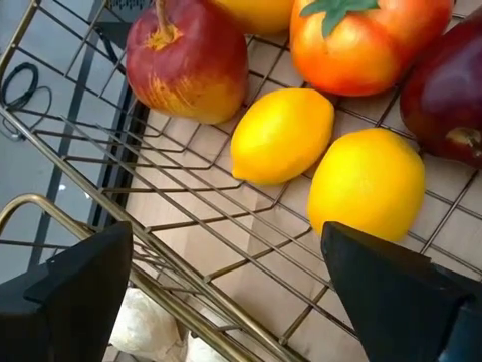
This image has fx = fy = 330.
Reading across the image the way English is read, which one comes later, the lemon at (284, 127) or the dark red apple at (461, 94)?
Answer:
the dark red apple
Suppose a straight sweep across the picture passes the lemon and then the dark red apple. Does it end on the left or right side?
Answer:
right
